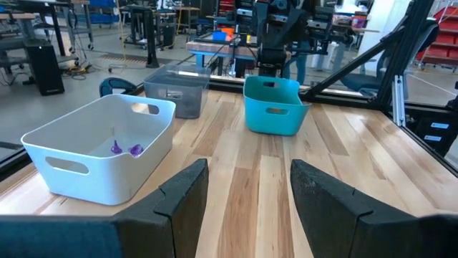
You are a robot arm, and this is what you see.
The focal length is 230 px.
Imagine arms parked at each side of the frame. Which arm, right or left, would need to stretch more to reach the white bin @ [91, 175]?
right
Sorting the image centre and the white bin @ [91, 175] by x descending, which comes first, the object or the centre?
the centre
